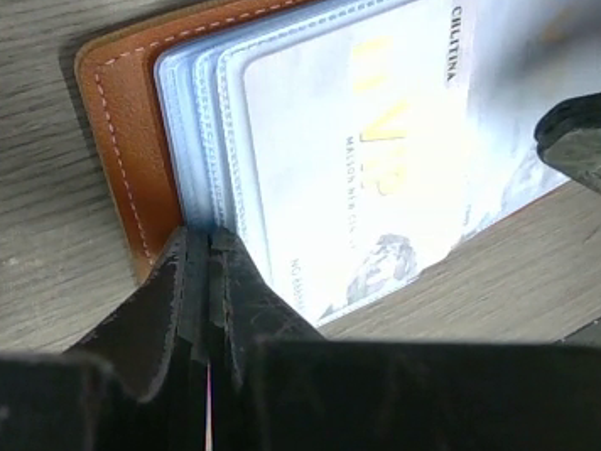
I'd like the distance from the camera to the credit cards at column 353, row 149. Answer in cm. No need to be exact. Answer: 15
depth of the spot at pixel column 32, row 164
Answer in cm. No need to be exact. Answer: 12
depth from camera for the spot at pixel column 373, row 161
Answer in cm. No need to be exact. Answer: 15
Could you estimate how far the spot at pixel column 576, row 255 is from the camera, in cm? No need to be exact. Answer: 28
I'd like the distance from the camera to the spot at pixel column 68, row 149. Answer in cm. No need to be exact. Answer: 12
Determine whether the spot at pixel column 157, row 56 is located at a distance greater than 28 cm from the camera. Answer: nope
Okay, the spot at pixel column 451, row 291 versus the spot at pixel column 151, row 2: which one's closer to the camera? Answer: spot at pixel column 151, row 2
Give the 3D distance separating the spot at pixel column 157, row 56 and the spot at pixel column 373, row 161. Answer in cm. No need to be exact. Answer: 6
